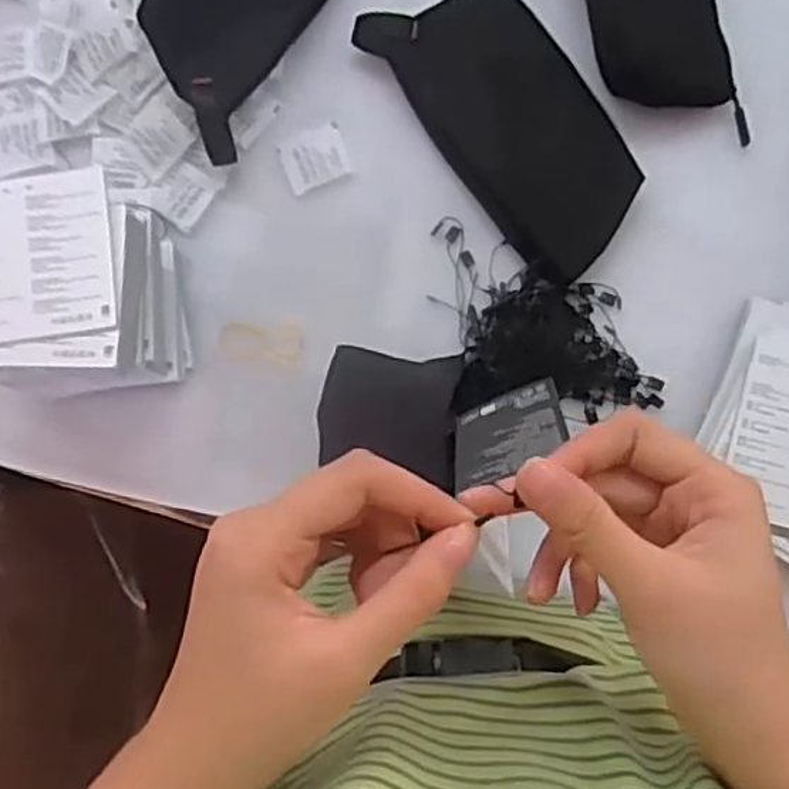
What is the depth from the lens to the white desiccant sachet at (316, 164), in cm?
56.2
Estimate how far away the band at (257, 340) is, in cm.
55.5
